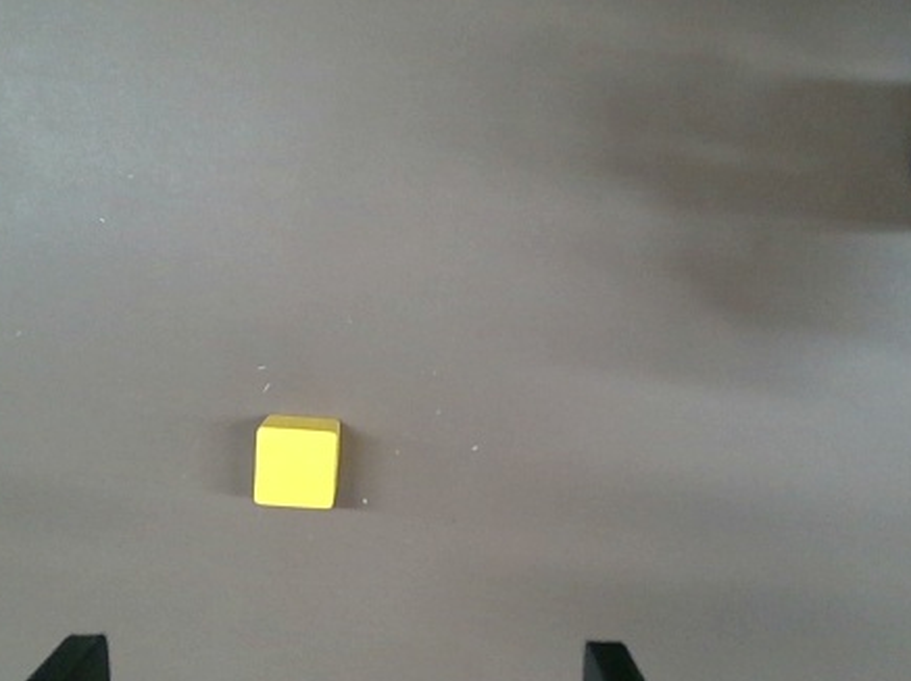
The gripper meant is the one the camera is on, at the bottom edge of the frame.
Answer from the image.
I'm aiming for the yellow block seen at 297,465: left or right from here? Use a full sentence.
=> To reach the yellow block seen at 297,465, the hand has to go left.
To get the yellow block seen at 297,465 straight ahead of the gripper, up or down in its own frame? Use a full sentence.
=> In gripper coordinates, the vertical direction toward the yellow block seen at 297,465 is down.
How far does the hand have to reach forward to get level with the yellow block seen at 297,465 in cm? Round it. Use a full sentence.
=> To be level with the yellow block seen at 297,465, the gripper must still advance 32 centimeters.
